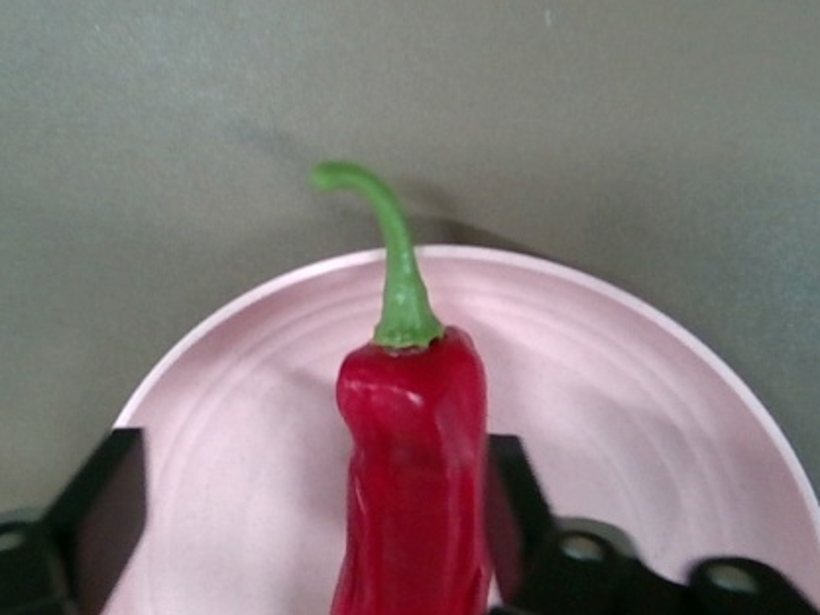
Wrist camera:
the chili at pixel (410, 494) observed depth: 17 cm
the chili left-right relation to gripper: Right
